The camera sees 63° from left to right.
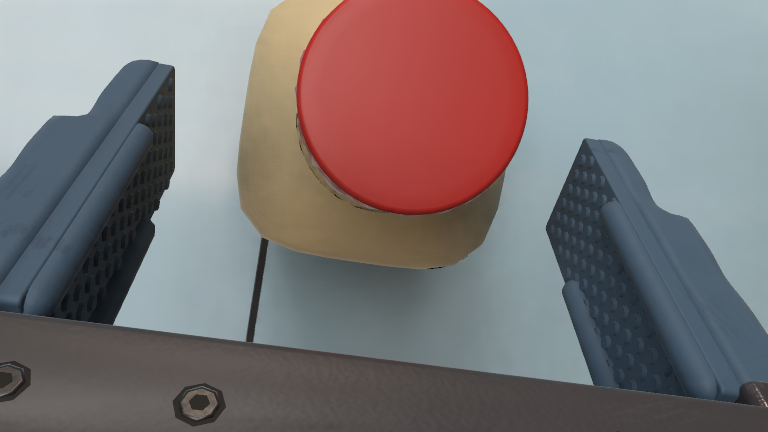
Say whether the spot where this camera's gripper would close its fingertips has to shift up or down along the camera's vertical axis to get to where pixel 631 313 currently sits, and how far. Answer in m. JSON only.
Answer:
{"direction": "down", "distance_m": 0.033}

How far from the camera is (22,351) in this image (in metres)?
0.06

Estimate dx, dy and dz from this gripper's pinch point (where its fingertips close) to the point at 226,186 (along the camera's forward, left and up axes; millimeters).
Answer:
(99, 61, -3)

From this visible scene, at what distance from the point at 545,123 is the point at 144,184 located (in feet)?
0.60

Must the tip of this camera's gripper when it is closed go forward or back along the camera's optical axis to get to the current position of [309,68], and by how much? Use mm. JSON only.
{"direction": "back", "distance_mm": 52}

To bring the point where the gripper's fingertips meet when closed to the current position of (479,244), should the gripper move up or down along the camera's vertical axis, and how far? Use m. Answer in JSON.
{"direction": "down", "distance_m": 0.022}

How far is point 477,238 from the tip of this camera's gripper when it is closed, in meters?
0.03

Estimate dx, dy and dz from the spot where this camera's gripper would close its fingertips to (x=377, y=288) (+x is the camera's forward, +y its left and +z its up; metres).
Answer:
(0.107, 0.001, -0.045)

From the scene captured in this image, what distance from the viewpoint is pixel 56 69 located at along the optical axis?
0.24m

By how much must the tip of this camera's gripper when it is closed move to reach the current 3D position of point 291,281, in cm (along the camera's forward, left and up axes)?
(10.3, 3.6, -4.2)

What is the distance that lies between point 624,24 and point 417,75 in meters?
0.20

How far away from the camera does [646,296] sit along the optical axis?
10.8cm

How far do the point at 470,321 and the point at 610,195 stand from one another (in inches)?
5.58

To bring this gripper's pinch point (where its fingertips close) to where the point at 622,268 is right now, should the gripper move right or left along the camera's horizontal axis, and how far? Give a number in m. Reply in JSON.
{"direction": "right", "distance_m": 0.048}

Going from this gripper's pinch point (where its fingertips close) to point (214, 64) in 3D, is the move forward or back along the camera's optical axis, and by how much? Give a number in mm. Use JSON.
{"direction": "forward", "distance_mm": 96}

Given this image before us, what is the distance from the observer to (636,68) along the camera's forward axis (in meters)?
0.27

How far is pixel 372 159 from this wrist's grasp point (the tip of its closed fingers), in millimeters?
51

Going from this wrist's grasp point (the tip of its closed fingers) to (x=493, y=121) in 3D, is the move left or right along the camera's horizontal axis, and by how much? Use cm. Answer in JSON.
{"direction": "right", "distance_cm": 2.0}

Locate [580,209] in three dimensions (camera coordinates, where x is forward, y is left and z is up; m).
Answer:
(0.146, -0.045, 0.002)

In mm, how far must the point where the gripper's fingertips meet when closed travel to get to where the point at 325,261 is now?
112
